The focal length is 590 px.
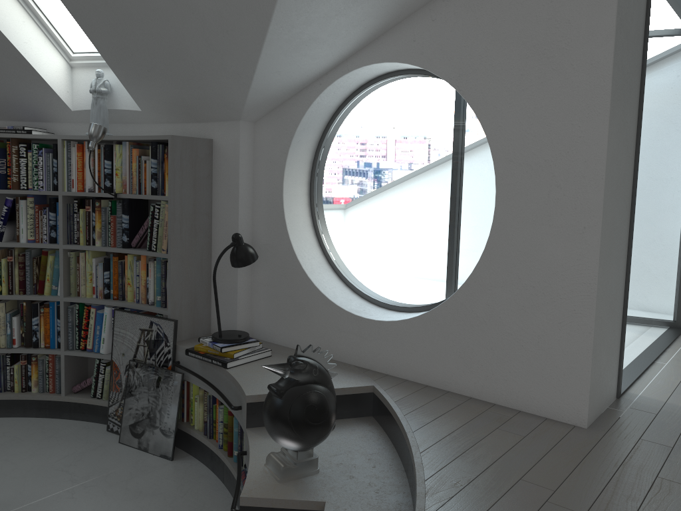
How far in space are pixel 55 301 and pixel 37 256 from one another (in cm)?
37

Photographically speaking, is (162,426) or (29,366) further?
(29,366)

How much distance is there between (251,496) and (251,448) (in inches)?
16.9

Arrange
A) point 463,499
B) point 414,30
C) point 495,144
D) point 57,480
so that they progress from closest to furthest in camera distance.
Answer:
point 463,499
point 495,144
point 414,30
point 57,480

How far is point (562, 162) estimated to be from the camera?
2714mm

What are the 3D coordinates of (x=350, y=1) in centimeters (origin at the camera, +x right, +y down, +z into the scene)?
(5, -115, 287)

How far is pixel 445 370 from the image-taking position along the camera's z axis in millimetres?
3157

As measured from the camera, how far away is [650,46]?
34710mm

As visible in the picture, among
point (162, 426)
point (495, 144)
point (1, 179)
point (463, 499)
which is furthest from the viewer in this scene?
point (1, 179)

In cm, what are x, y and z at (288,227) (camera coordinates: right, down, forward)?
(-34, -6, 384)

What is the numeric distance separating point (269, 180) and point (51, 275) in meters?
1.79

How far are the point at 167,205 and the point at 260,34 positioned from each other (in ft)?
4.59

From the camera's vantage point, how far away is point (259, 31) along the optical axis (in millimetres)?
2942

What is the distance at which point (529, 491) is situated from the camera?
214cm

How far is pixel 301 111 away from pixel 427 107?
3127 centimetres

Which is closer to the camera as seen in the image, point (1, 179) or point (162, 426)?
point (162, 426)

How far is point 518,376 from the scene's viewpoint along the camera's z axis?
9.53ft

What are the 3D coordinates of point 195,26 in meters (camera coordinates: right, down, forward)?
(-0.77, -1.11, 3.11)

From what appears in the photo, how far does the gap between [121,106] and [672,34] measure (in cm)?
422

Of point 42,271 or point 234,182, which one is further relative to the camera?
point 42,271

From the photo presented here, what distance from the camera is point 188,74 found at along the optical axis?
3578 millimetres

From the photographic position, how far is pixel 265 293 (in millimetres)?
3993

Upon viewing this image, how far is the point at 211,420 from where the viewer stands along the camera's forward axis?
3.65m
